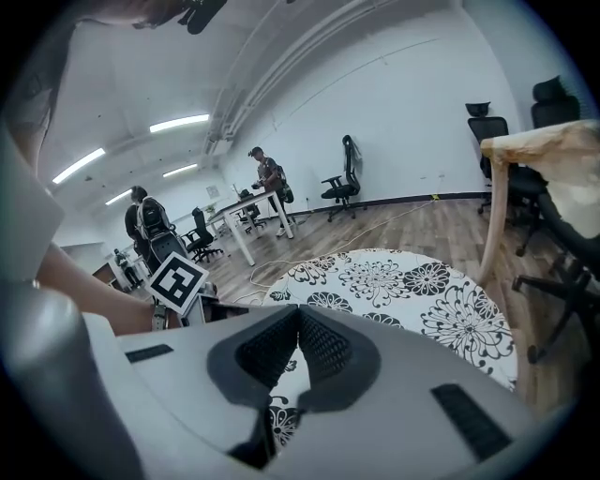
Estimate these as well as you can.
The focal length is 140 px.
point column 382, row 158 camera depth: 1.71 m
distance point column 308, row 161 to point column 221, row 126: 2.78 m
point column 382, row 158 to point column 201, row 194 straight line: 6.00 m
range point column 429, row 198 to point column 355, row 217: 1.10 m
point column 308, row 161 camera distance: 2.58 m
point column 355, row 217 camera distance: 1.92 m
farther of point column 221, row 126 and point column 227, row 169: Point column 227, row 169
